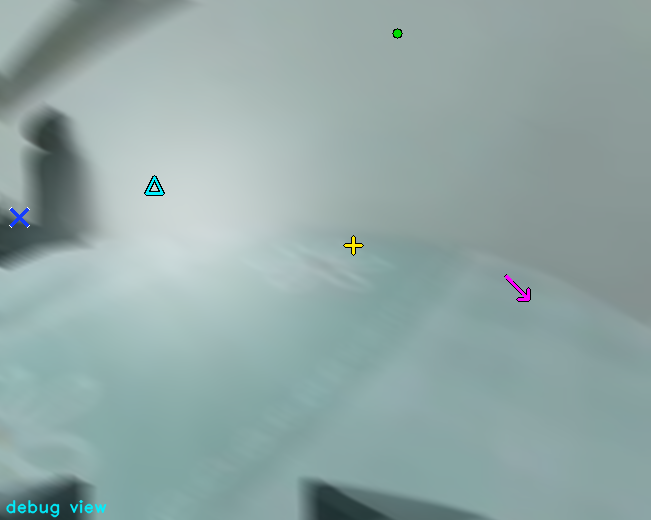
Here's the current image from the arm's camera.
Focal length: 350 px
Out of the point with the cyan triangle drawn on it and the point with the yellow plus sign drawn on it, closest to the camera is the point with the yellow plus sign drawn on it.
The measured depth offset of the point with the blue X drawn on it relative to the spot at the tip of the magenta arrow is 1.786 m.
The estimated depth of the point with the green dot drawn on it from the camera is 0.721 m.
